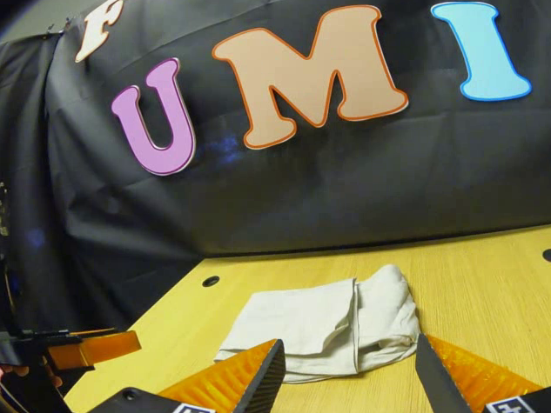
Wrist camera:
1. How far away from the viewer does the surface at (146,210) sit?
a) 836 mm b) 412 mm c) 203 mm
a)
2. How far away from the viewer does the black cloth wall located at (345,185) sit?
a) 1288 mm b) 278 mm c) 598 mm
c)
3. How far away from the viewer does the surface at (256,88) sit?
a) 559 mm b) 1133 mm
a)
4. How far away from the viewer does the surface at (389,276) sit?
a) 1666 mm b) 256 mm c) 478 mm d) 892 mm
c)
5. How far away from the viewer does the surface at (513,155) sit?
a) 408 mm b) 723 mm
a)
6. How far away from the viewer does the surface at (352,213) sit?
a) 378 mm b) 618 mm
b)
